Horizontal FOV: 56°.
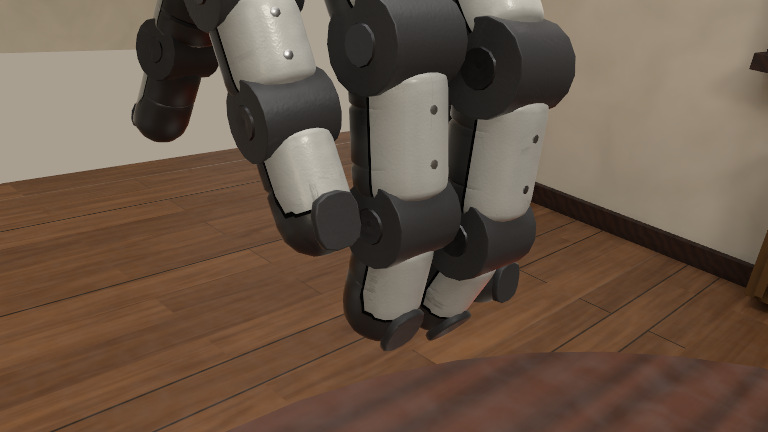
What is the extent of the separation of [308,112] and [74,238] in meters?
2.516

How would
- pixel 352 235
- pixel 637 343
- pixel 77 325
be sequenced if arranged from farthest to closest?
pixel 637 343, pixel 77 325, pixel 352 235

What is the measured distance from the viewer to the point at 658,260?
116.93 inches

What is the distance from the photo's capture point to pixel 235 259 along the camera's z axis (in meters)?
2.458

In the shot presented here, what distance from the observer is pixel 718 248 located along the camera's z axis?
117.01 inches

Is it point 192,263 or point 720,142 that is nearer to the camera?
point 192,263

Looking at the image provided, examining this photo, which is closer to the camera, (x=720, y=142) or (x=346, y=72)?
(x=346, y=72)

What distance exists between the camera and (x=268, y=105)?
140 mm

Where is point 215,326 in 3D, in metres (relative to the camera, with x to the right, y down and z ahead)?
(-0.482, 0.316, 2.058)

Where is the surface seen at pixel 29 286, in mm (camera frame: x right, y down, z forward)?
(-1044, 208, 2118)

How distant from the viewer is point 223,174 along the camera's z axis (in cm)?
319.7

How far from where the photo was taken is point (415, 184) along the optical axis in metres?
0.153

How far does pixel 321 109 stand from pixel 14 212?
273.9 cm

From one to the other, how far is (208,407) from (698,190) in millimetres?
2207

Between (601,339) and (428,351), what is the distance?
1.971 ft

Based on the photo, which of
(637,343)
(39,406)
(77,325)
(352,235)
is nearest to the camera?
(352,235)

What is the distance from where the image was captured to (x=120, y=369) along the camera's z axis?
5.959 ft

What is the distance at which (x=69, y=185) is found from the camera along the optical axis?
2847mm

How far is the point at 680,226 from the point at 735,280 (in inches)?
12.80

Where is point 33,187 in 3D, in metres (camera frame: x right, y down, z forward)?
(-1.355, -0.110, 2.781)

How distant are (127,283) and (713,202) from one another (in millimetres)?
2279

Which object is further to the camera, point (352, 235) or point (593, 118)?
point (593, 118)

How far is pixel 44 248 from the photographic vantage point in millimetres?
2344
